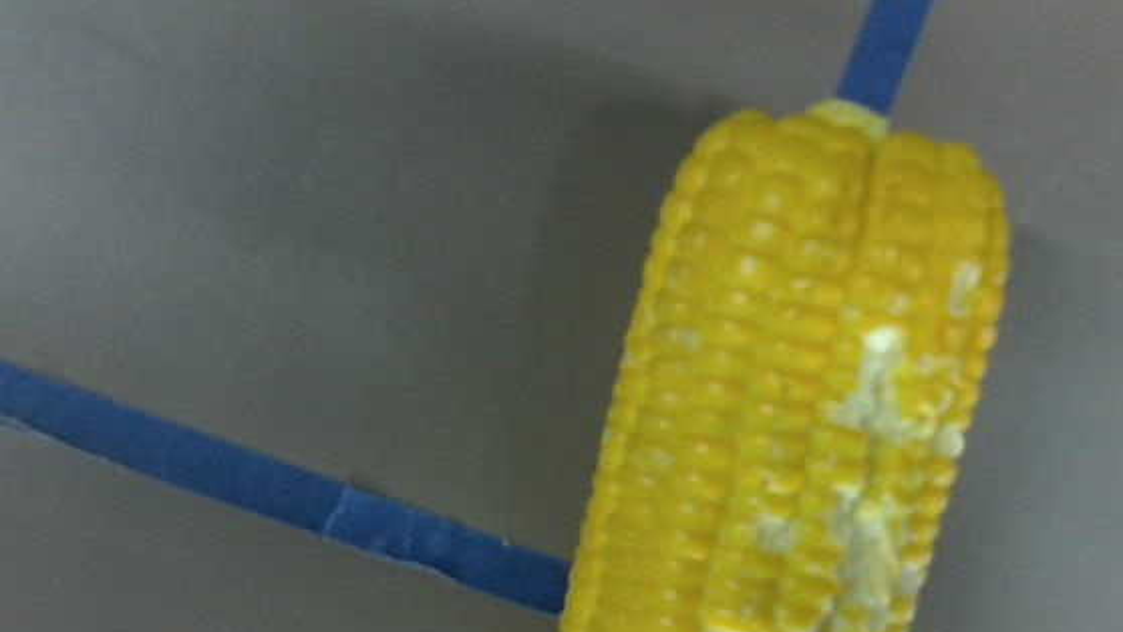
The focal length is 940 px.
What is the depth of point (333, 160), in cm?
16.3
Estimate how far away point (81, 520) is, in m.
0.166
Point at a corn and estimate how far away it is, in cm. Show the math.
Position in the image: (820, 304)
Endpoints: (599, 469), (929, 559)
Span in the image = √((929 − 599)² + (559 − 469)²) = 342 px
Physical span ≈ 4.8 cm
Distance = focal length × physical span / span in the image = 940 × 4.8 / 342 = 13.2 cm
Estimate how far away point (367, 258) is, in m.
0.167
